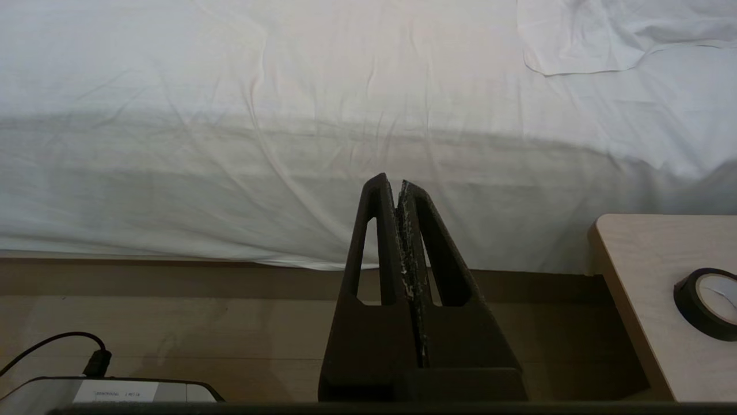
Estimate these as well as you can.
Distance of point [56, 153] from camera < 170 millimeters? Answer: no
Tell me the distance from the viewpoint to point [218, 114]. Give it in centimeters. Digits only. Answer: 36.8
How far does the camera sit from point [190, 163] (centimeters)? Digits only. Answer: 39.1
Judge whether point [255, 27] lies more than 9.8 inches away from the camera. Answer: yes
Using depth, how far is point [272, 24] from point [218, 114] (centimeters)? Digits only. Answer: 13.6
